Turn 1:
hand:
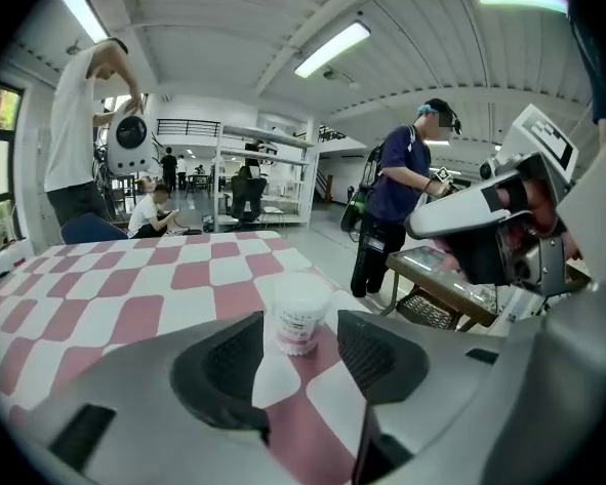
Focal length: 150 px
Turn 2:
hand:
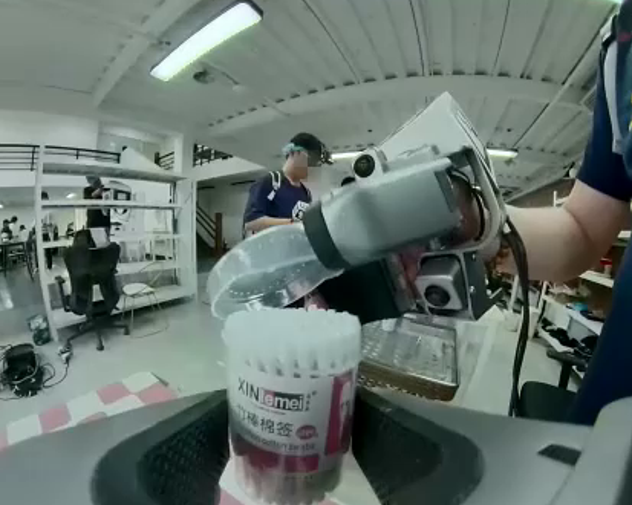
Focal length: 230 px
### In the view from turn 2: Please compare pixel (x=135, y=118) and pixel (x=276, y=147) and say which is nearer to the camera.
pixel (x=135, y=118)

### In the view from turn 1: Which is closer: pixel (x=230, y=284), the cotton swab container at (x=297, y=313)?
the cotton swab container at (x=297, y=313)

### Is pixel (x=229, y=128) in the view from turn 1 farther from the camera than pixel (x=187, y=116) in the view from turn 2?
no

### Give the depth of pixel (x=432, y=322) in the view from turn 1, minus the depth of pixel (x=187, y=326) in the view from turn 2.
-1.62 m

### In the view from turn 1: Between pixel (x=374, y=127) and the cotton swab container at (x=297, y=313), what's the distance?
4.80 m

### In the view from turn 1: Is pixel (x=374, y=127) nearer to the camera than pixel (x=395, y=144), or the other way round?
pixel (x=395, y=144)

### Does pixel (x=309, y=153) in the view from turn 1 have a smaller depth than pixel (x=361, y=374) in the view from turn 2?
no

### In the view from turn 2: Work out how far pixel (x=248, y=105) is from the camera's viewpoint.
3.00 m

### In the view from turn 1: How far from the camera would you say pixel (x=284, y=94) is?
2.52 m

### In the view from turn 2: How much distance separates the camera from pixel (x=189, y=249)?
3.25 m

